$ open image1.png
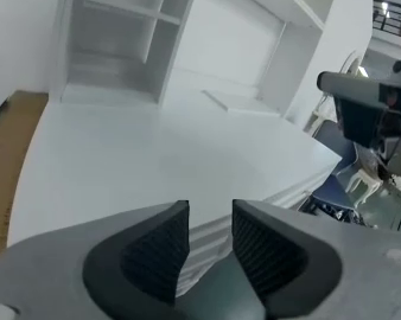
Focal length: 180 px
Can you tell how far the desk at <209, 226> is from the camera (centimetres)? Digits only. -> 28.3
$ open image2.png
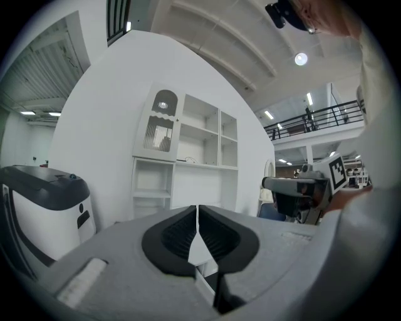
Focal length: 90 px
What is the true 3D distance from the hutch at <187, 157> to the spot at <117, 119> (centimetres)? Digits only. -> 80.3
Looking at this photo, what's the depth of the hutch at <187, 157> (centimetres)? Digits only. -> 100.2
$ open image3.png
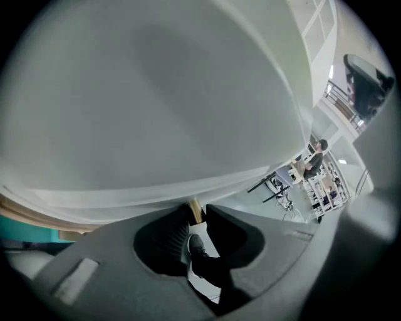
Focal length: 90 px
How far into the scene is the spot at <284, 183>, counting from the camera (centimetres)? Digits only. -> 80.0
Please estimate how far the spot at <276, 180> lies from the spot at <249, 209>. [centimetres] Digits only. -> 83.6
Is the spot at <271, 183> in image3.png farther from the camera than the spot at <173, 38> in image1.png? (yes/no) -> Yes
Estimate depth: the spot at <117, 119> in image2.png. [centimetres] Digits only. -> 68.4
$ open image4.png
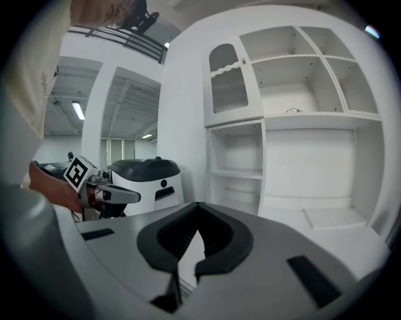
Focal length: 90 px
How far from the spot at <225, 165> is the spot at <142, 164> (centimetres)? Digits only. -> 57.6
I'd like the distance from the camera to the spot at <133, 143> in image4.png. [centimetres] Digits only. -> 571.6
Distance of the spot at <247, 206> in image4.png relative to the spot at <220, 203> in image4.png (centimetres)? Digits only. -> 17.5
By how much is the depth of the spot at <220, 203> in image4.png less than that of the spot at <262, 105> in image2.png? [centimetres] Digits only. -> 367.1
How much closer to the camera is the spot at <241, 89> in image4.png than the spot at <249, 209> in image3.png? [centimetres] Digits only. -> 50.4
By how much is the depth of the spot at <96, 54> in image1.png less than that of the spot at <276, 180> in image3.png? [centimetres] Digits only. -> 76.5
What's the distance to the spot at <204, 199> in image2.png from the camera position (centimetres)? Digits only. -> 105.2
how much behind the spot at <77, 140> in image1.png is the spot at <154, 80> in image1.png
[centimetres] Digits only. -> 21.2
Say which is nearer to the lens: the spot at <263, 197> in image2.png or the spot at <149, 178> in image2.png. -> spot at <149, 178> in image2.png
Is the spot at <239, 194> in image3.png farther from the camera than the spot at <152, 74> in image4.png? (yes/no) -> No
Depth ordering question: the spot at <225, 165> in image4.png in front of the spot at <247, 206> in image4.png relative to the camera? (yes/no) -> No
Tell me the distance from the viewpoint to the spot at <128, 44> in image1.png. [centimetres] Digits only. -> 52.6
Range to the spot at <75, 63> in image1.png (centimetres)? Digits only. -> 48.4
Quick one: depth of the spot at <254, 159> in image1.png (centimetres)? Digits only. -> 45.3
